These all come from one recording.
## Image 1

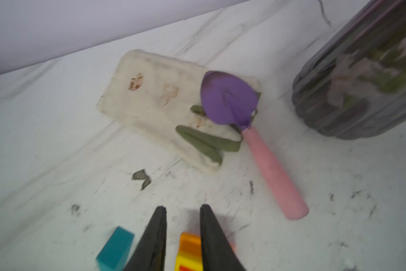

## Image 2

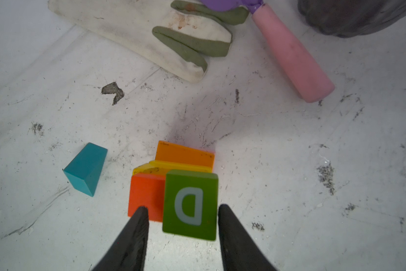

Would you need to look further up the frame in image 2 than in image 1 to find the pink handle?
Yes
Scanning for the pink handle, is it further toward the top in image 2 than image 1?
Yes
